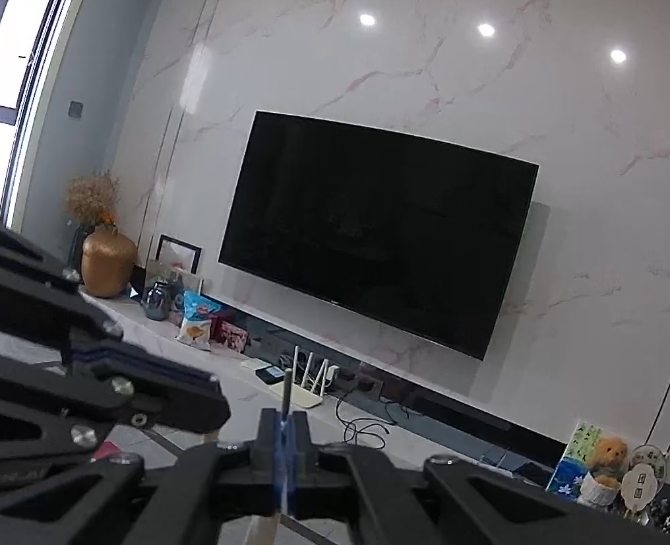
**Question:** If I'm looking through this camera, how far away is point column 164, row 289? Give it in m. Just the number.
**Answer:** 2.413

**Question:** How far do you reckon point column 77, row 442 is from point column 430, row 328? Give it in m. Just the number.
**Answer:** 1.719

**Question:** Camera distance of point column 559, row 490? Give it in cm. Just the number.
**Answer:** 158.1

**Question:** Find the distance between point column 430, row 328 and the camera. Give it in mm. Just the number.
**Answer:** 1773

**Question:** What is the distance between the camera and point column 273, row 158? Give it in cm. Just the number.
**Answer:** 207.9

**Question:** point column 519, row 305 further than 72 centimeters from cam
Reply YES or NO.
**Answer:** YES

